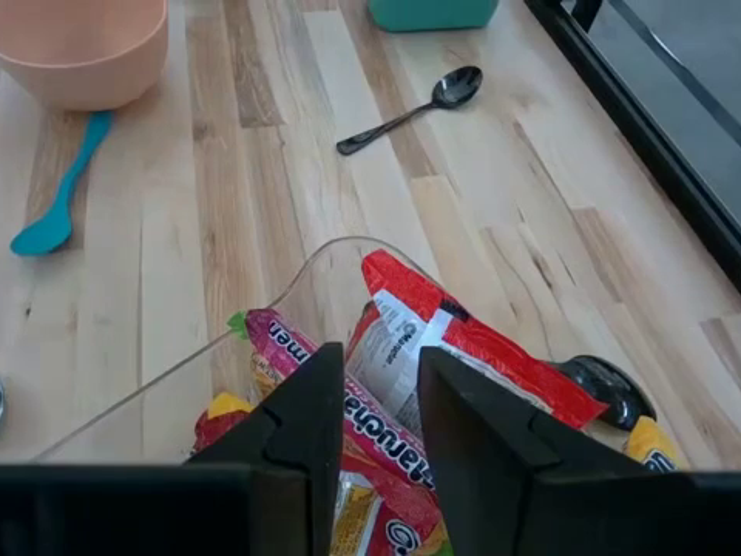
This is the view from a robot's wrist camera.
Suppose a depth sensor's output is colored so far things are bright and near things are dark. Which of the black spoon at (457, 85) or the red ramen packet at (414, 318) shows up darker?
The red ramen packet
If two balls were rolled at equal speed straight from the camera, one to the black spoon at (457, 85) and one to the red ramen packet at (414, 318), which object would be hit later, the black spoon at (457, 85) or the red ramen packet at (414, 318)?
The black spoon
